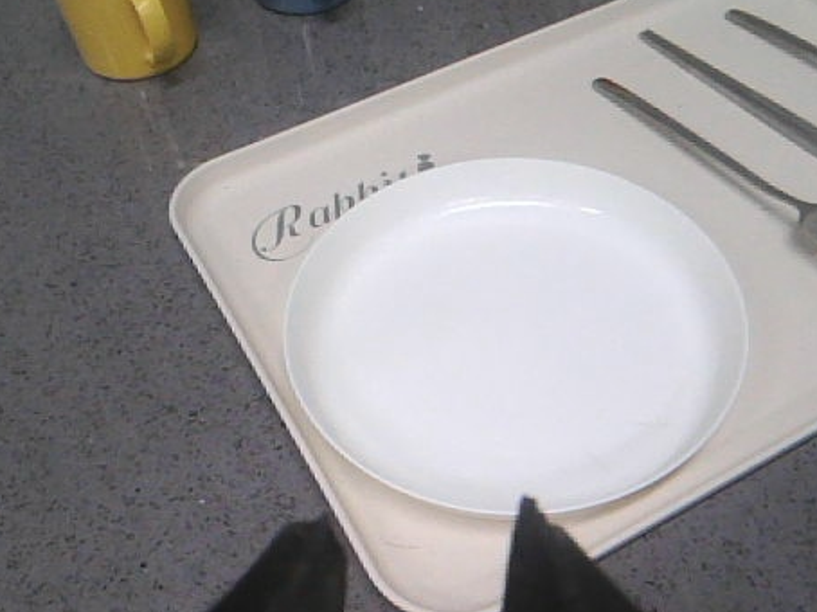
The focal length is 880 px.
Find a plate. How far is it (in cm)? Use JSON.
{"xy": [513, 328], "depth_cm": 37.4}
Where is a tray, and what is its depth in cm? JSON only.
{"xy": [249, 211], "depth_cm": 42.8}
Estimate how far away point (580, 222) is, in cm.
40.6
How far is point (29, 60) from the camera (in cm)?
51.9
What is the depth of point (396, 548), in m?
0.318
